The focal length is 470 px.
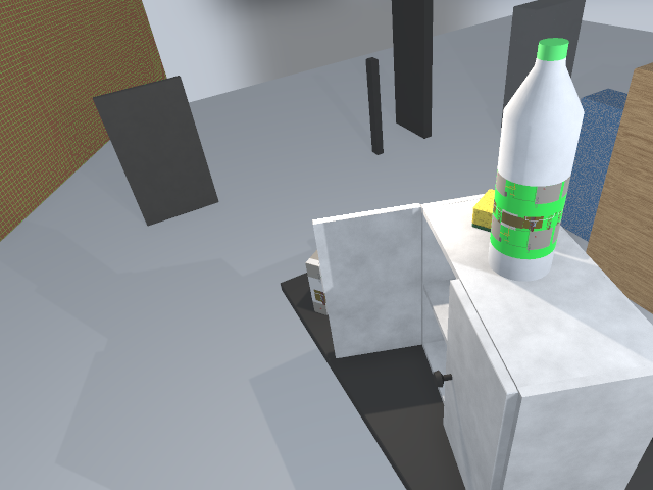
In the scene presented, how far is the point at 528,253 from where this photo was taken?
634 mm

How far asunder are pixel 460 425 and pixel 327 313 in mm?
482

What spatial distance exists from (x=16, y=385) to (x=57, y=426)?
1.208 feet

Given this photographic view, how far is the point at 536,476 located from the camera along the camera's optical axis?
634 millimetres

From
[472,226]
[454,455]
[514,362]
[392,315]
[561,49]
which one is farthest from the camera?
[392,315]

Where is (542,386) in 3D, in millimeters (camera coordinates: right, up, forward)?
(243, -159, 528)

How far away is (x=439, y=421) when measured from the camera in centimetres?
91.8

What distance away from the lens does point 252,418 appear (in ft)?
5.861

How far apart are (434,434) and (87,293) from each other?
2209 mm

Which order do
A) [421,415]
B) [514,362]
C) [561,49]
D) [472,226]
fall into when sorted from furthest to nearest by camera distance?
[421,415]
[472,226]
[514,362]
[561,49]

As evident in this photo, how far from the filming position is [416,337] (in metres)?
1.053

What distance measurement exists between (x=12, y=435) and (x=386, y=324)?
1712 mm

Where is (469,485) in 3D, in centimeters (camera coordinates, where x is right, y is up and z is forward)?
(23.7, -39.6, 77.3)

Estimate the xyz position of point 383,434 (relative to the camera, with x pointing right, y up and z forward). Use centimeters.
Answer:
(11.0, -36.8, 91.0)

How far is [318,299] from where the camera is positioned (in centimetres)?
116.1

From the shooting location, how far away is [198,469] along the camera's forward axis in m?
1.650

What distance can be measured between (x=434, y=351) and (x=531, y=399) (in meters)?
0.517

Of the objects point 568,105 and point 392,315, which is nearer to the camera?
point 568,105

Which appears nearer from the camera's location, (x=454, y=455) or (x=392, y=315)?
(x=454, y=455)

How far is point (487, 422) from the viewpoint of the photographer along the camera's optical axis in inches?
24.31

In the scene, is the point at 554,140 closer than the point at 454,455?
Yes

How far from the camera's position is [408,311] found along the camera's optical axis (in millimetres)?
1002

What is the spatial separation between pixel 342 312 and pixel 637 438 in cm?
53.9
